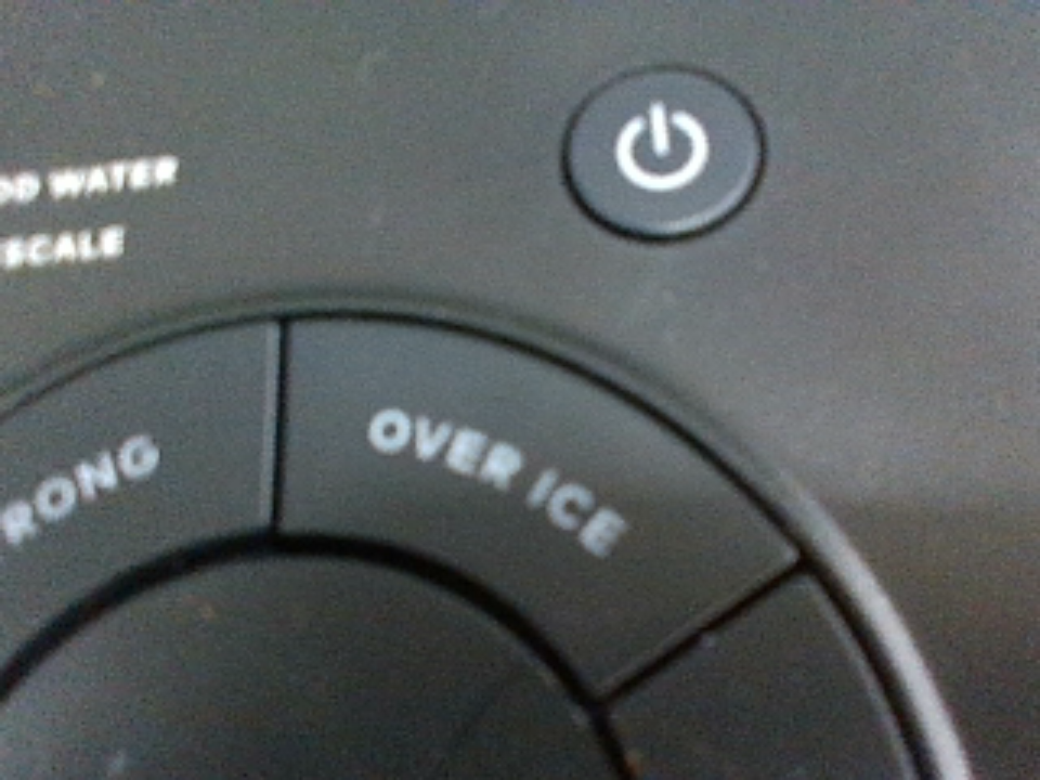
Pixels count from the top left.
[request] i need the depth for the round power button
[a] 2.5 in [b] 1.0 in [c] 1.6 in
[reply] a
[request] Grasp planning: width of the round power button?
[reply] 0.5 in
